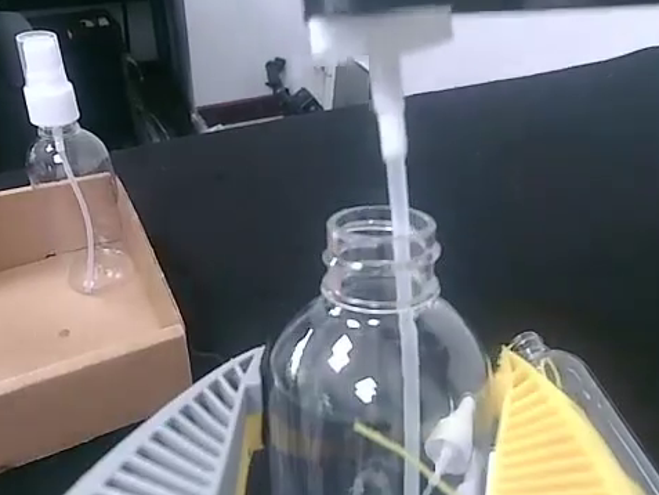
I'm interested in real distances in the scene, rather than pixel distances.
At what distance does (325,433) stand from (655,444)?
0.918 feet

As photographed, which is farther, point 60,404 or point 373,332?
point 60,404

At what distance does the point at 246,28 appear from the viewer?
1.848m

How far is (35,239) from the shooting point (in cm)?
42.7

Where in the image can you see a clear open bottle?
(362, 394)

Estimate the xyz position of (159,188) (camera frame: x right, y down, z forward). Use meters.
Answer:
(-0.134, -0.047, 0.504)

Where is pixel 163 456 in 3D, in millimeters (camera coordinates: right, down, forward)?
(-25, 31, 95)

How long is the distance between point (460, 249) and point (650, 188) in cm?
18.9

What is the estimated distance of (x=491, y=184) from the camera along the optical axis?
0.515 m

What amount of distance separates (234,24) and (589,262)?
1616 mm

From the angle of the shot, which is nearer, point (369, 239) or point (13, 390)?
point (369, 239)

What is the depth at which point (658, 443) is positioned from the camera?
0.324 m

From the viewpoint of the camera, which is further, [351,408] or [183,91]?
[183,91]

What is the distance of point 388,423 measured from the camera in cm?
10.9

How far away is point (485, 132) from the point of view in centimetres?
58.4

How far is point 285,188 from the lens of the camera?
50.9cm

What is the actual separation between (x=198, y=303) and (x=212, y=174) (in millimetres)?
153

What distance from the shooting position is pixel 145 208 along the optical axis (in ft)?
1.591
